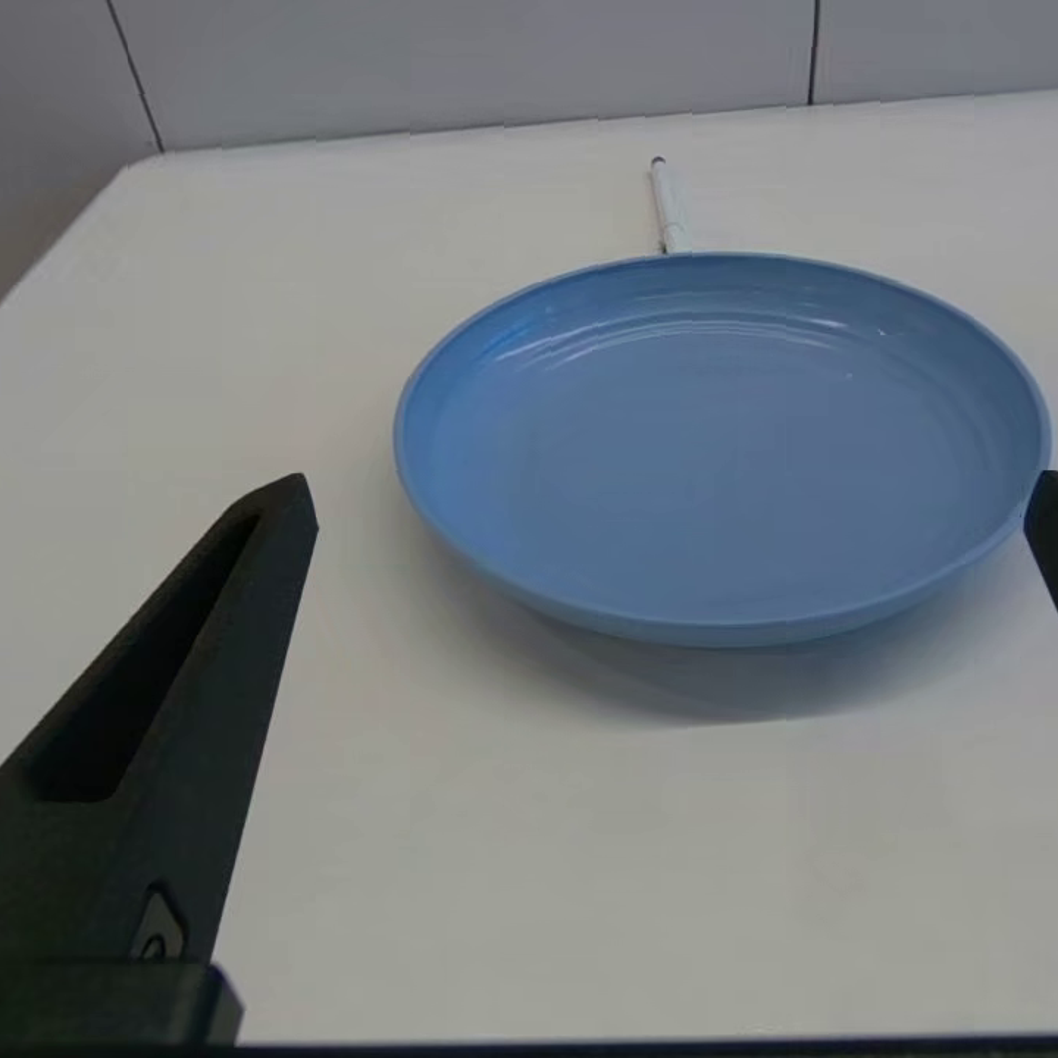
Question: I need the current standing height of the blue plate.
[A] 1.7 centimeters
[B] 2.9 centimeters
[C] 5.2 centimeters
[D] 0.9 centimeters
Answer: B

